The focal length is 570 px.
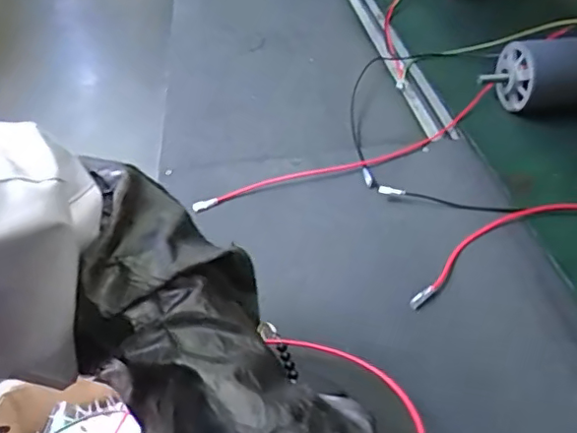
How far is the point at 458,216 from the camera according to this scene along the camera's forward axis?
0.541 metres

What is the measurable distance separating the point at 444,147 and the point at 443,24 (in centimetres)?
48.8

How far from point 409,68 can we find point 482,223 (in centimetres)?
30.7

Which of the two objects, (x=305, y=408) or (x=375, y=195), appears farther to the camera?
(x=375, y=195)

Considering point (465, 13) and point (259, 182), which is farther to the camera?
point (465, 13)

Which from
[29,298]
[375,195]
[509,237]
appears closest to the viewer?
[29,298]

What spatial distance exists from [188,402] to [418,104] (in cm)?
56.0

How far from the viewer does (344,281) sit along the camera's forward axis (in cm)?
52.8

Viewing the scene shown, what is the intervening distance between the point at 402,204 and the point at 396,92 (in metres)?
0.232

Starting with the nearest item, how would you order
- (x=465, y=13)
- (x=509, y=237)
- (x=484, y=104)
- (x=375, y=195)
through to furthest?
1. (x=509, y=237)
2. (x=375, y=195)
3. (x=484, y=104)
4. (x=465, y=13)

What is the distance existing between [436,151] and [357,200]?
4.81 inches

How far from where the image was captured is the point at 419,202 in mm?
556

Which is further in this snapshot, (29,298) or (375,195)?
(375,195)

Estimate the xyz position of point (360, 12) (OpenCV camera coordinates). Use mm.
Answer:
(122, -344, 968)

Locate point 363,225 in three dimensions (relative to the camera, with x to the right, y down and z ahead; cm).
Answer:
(7.3, 0.9, 55.8)

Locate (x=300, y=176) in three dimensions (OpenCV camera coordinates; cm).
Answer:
(1.3, -4.1, 59.7)

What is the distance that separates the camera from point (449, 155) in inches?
24.63

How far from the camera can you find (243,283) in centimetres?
32.7

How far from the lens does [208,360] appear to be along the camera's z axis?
0.263 meters

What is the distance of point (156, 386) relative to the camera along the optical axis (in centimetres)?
26.3

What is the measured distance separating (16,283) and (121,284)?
1.84 inches

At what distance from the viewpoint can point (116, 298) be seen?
0.272 metres

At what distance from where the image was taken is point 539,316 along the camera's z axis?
45.0 cm
